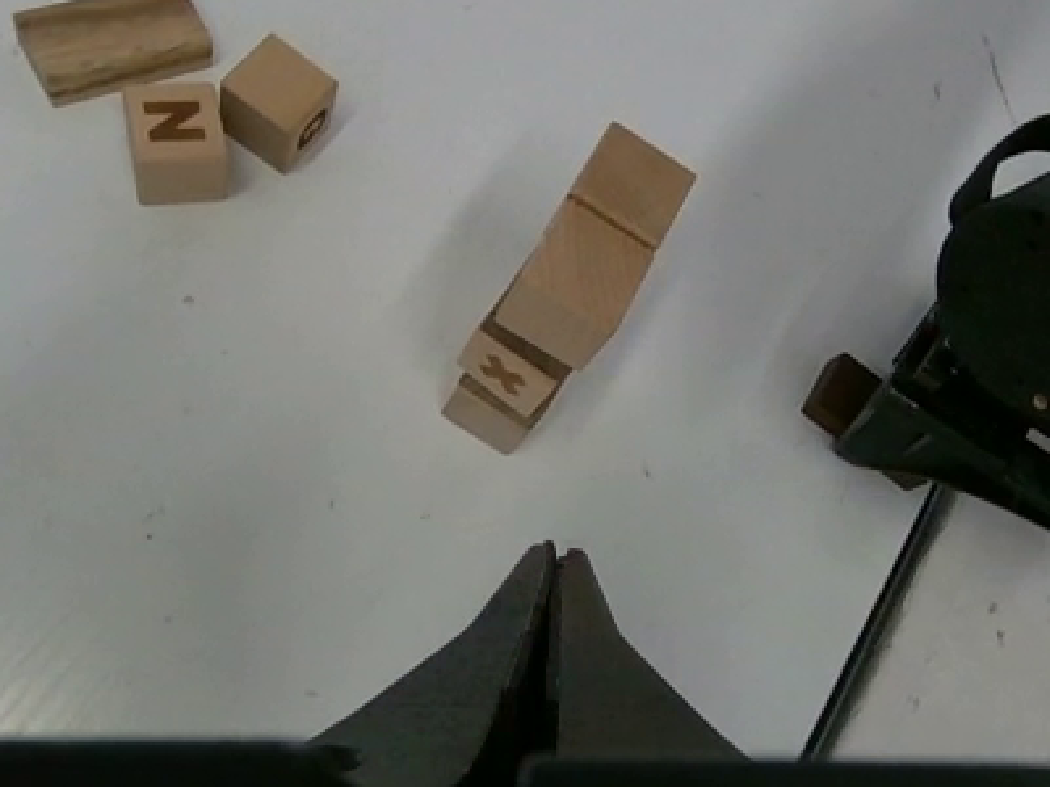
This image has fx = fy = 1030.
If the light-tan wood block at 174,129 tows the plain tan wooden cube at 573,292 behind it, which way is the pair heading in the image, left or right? Left
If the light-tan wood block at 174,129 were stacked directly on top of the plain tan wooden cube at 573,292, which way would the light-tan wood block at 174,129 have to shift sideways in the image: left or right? Right
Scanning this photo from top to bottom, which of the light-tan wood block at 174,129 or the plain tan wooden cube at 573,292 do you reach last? The plain tan wooden cube
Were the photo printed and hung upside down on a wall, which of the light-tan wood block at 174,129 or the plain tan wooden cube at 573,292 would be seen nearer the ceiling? The plain tan wooden cube
